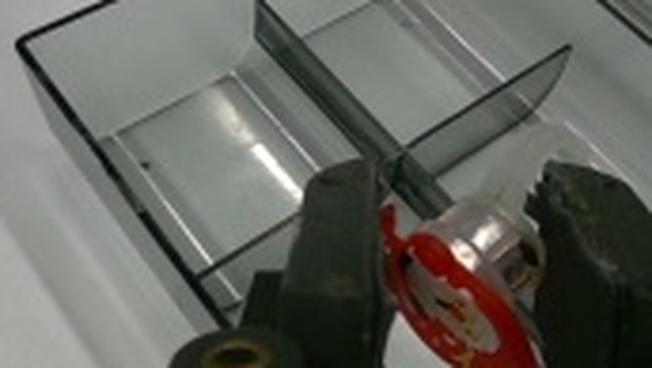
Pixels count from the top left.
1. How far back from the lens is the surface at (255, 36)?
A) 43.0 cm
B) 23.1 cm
B)
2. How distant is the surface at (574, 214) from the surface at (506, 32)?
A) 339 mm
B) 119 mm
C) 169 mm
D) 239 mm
C)
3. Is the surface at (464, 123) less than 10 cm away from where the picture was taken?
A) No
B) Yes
A)
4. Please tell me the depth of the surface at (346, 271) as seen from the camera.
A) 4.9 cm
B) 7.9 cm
B)
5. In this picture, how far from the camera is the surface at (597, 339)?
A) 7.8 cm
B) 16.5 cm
A)
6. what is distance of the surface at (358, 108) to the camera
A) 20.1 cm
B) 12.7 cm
A)
